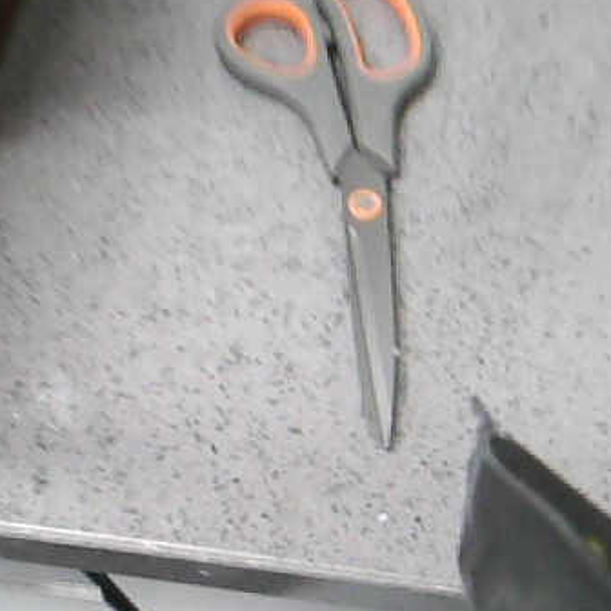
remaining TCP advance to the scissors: 21.7 cm
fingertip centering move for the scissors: right 4.8 cm / up 1.4 cm
